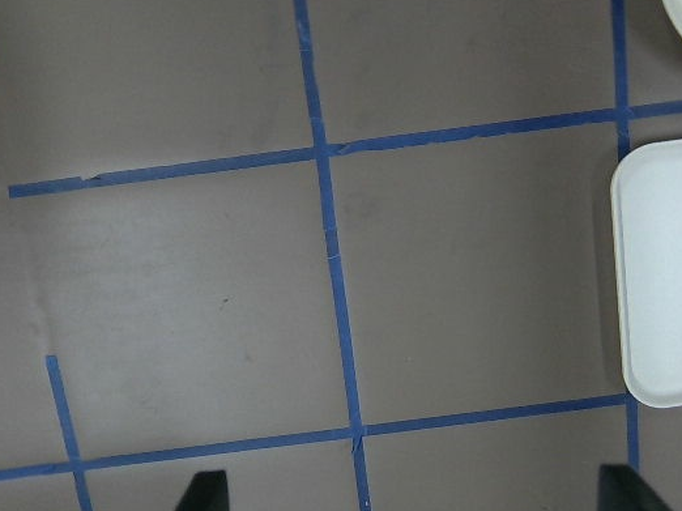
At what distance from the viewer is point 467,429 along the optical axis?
20.50 inches

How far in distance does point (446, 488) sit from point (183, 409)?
23.9 centimetres

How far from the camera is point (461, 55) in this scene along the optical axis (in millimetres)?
466

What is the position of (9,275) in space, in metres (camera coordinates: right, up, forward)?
(-0.270, -0.016, 0.506)

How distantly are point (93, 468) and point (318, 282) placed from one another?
25.9 cm

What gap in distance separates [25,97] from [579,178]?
1.438 feet

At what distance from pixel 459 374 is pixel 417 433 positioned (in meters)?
0.06

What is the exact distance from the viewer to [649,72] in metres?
0.46

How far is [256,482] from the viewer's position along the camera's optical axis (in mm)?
535

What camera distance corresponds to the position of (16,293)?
1.670ft

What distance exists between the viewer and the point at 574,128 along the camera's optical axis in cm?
47.3

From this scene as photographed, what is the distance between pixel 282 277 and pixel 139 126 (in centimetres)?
16.3

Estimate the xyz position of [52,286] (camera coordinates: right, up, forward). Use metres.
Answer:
(-0.236, -0.026, 0.507)

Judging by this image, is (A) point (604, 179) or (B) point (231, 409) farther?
(B) point (231, 409)

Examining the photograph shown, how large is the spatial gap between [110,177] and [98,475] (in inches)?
10.26

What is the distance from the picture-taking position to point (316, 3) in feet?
1.51

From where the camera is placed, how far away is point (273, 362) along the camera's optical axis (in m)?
0.51

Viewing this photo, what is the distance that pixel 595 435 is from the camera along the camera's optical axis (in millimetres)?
519

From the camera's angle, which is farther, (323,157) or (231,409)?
(231,409)

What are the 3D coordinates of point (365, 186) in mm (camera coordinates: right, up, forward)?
(19, 55, 486)
